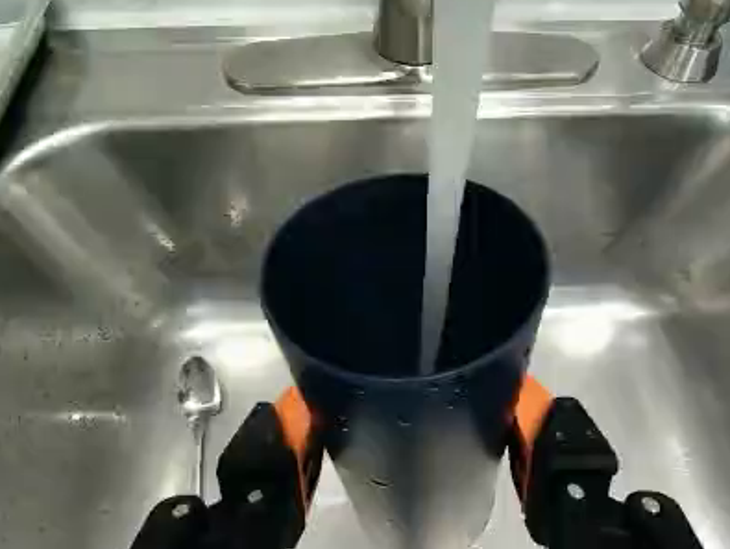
(1) Tell me how far into the scene the spot at column 621, row 231 sits, measured from the camera. Roughly is fine.
Solution: 36 centimetres
(2) Which one is farther, camera-wise: the spoon at column 200, row 394 or the dark blue cup at column 405, row 394?
Solution: the spoon
(3) Check if the sink basin at column 706, row 414 is closer to camera than the soap pump at column 699, row 23.
Solution: no
(4) Say the depth of the spot at column 594, row 6. Roughly is fine.
Solution: 35 centimetres
(5) I need to know: is the spot at column 677, row 268 nearer the camera than the spot at column 368, row 220 is?
Solution: no
(6) between the spot at column 551, row 461 and the spot at column 468, row 485 which is further from camera
Solution: the spot at column 468, row 485
